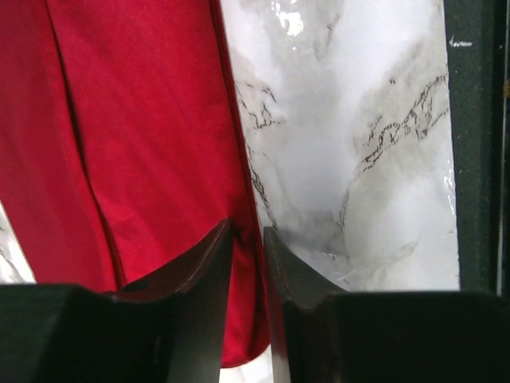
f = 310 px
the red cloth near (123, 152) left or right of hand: Left.
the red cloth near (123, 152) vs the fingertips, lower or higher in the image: Higher.
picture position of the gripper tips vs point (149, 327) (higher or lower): Higher.
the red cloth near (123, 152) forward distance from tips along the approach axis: 1.5 inches.
